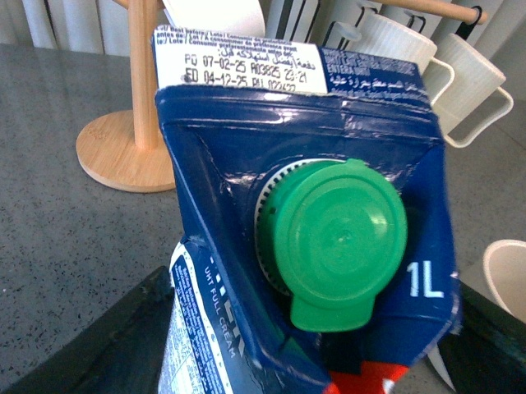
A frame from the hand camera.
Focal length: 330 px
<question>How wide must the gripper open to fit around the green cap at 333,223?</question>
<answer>2.9 centimeters</answer>
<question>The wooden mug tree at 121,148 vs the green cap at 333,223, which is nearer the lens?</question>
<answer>The green cap</answer>
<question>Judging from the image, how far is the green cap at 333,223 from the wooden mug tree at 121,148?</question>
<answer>30.2 centimeters</answer>
